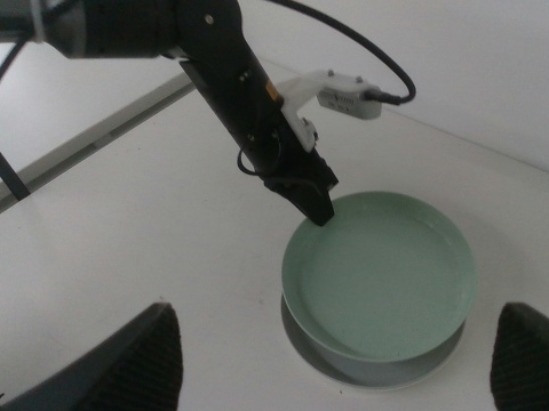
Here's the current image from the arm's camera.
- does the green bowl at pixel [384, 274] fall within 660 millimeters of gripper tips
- Yep
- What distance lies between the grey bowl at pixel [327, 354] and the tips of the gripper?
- I'd put it at 396 millimeters.
